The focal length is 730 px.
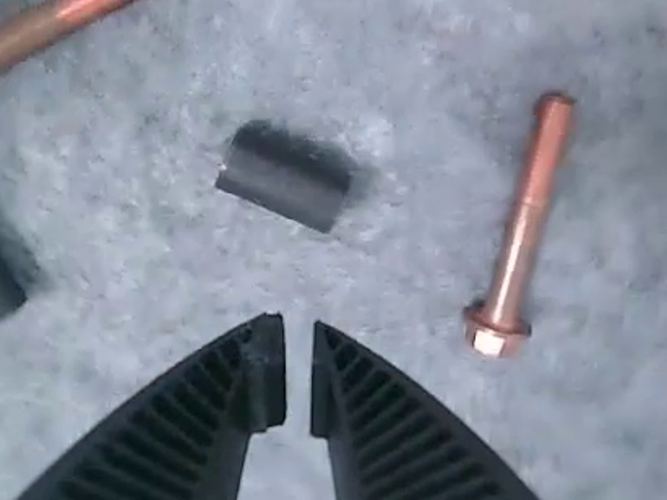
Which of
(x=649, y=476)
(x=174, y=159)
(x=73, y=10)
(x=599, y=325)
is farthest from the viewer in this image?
(x=649, y=476)

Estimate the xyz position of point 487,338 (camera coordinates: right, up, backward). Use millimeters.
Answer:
(44, -25, -211)

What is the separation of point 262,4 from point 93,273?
0.09 metres

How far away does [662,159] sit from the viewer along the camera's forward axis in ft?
0.68

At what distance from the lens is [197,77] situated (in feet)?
0.65

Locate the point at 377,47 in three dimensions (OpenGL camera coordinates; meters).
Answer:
(0.012, 0.055, -0.195)

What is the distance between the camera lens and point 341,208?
21.3 centimetres

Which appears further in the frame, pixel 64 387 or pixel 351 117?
pixel 64 387

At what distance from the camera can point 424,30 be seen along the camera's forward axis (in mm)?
194

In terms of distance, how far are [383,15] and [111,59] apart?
74 millimetres

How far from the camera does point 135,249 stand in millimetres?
217

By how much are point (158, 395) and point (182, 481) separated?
0.02 meters

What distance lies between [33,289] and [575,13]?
0.571 feet

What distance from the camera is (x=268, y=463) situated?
0.812 feet

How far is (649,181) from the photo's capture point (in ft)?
0.69

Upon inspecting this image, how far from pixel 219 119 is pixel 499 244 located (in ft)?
0.29

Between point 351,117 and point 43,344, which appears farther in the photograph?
point 43,344

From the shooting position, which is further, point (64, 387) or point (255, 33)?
point (64, 387)

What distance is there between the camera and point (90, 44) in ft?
0.64

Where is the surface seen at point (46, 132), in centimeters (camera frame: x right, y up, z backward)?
(-7.9, 3.3, -20.3)

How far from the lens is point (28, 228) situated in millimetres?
214

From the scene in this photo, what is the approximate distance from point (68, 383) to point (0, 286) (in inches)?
1.66

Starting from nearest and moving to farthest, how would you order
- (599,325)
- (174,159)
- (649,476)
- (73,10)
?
(73,10)
(174,159)
(599,325)
(649,476)
